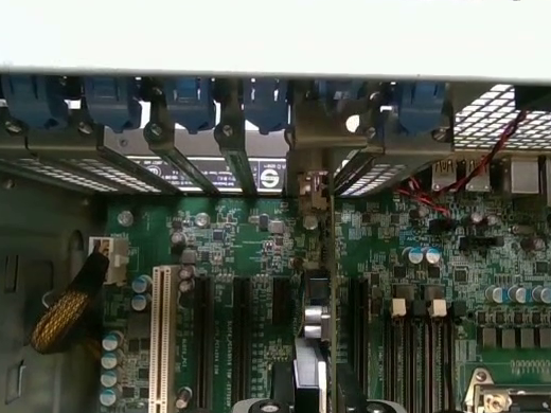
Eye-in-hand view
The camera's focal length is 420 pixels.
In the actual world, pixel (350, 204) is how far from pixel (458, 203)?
2.3 in

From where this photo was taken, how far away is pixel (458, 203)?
8.9 in

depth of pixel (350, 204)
9.0 in

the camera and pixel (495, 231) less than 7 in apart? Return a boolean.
false

